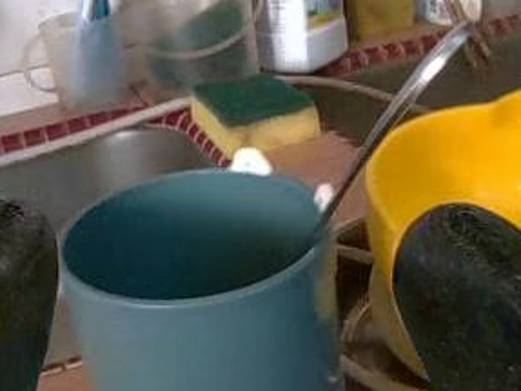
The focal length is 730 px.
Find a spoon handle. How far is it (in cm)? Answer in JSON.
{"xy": [385, 124], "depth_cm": 19.0}
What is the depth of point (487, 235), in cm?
9.1
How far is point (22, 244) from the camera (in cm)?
9.1
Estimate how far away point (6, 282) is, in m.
0.080
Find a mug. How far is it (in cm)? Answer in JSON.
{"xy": [204, 337], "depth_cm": 18.6}
